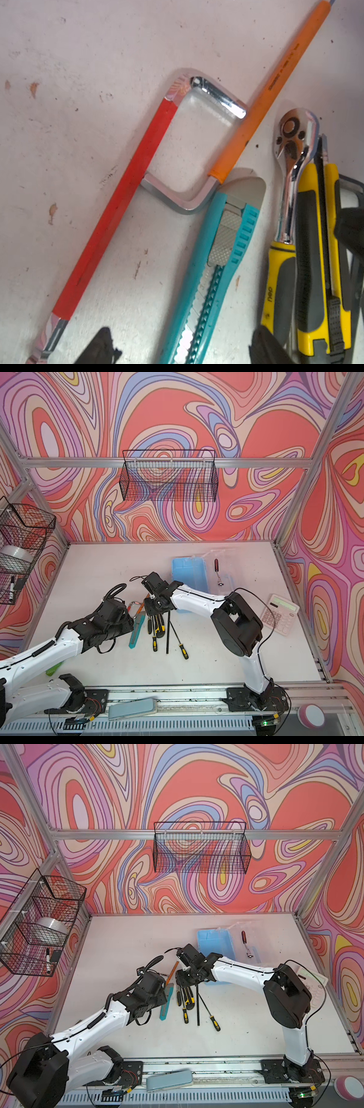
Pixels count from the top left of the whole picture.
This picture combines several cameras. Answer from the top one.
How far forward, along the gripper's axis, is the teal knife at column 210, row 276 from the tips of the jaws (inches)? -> about 2.2 in
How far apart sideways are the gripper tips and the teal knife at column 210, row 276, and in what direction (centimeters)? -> right 2.0 cm
